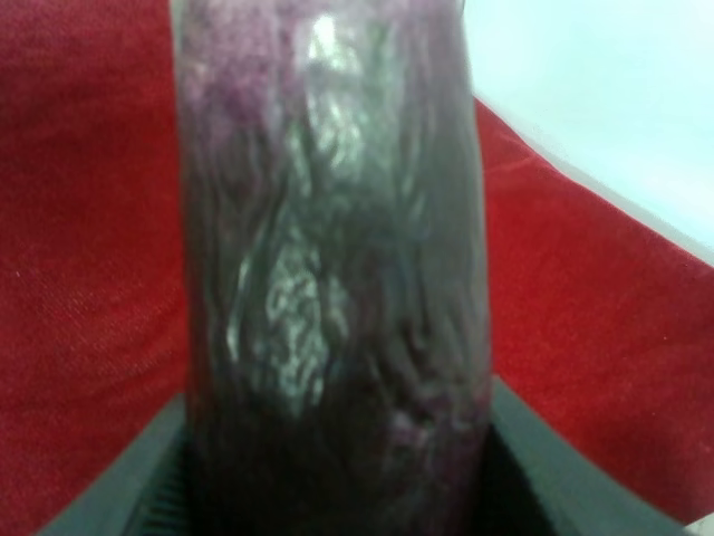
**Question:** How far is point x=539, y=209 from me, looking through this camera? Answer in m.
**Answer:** I'd say 0.449 metres.

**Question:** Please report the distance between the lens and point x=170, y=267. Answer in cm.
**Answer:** Maybe 41.0 centimetres.

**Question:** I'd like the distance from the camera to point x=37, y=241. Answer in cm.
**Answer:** It's 42.0 centimetres away.

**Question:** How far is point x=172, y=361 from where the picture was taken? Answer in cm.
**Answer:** Roughly 37.3 centimetres.

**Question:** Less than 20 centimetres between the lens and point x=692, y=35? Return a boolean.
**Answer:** false

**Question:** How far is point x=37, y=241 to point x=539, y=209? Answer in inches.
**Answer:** Straight line: 12.4 inches.

